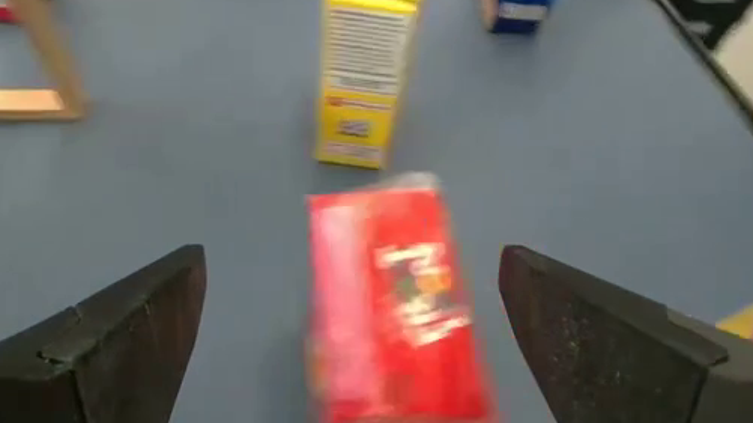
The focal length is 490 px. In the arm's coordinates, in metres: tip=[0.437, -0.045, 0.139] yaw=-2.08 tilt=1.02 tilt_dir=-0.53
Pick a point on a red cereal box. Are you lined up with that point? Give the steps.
Red cereal box: at (399, 366)
Going straight down, the gripper lands at: (346, 307)
Gap right in the picture ≈ 0.013 m
Gap up in the picture ≈ -0.015 m
Picture right, in the arm's axes = (cos(yaw), sin(yaw)) = (cos(-2.08), sin(-2.08)) = (-0.487, -0.873)
Picture up, in the arm's axes = (-sin(yaw), cos(yaw)) = (0.873, -0.487)
Move = gap right · picture right + gap up · picture up = 0.013 · (-0.487, -0.873) + (-0.015) · (0.873, -0.487) = (-0.019, -0.004) m
Target = tip + move = (0.437, -0.045) + (-0.019, -0.004) = (0.418, -0.049) m
Length of the move = √((-0.019)² + (-0.004)²) = 0.019 m
Lined up (within 0.02 m)? 0.019 < 0.02, so yes
